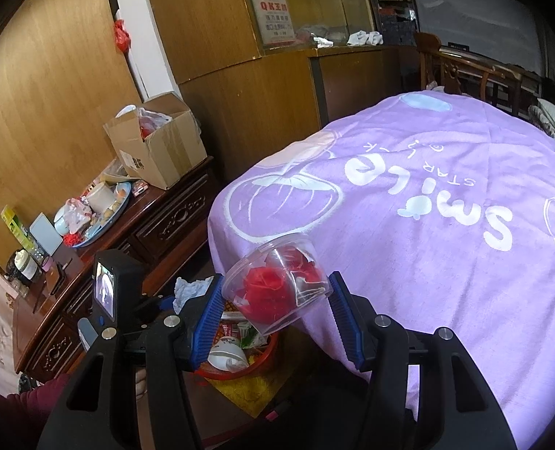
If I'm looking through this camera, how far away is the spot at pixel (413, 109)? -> 41.3 cm
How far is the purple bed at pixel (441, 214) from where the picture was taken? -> 19.8 cm
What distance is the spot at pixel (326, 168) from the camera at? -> 29.4 cm
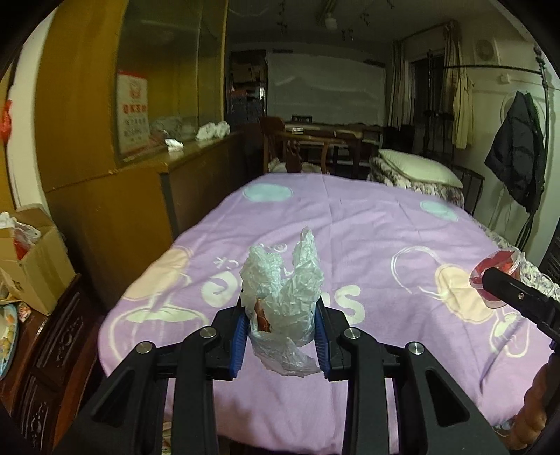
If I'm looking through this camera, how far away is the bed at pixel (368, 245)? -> 42.2 cm
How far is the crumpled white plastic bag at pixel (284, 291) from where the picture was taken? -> 9.8 cm
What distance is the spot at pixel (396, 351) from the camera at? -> 6.8 cm
